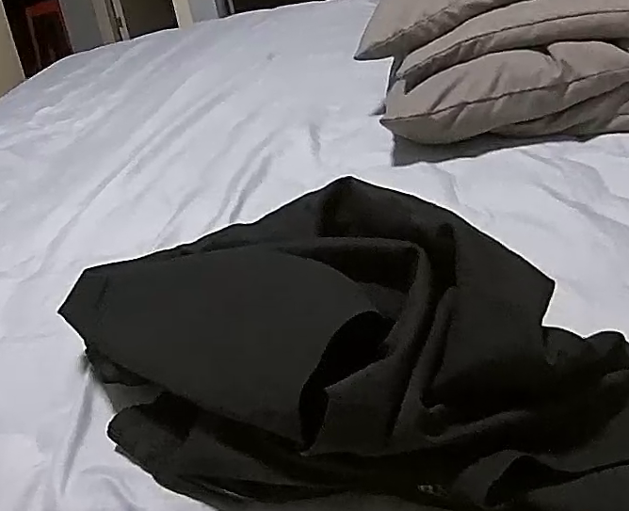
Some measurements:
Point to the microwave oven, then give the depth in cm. Not visible
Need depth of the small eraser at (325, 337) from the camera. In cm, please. No small eraser visible
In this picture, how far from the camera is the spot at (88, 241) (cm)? 64.7 cm
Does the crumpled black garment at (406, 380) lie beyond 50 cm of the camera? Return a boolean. False
